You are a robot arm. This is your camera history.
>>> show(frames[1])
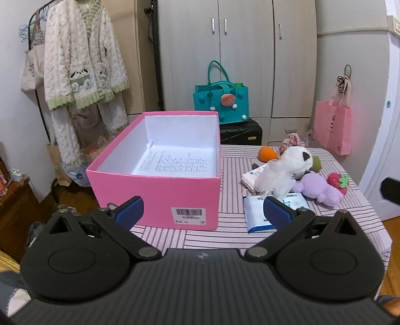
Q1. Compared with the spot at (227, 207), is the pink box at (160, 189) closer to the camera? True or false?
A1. true

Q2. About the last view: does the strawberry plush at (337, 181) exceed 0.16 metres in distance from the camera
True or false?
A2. true

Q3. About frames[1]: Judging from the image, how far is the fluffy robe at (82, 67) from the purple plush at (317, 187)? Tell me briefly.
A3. About 1.025 metres.

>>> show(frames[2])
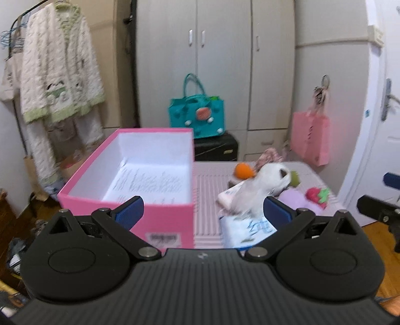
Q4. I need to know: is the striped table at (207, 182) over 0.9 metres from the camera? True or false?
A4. false

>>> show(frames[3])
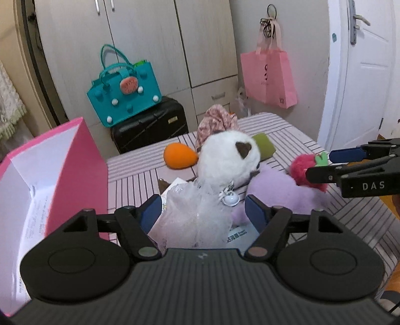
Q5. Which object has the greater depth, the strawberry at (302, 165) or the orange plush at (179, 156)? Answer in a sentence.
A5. That would be the orange plush.

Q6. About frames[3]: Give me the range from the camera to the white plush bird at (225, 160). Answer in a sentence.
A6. That's 0.204 metres.

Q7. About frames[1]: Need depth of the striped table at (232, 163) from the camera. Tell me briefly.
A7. 0.465 metres from the camera.

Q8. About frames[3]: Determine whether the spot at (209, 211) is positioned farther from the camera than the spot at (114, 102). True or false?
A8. false

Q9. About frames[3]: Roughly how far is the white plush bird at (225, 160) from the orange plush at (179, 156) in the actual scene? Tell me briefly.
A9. Approximately 0.093 metres.

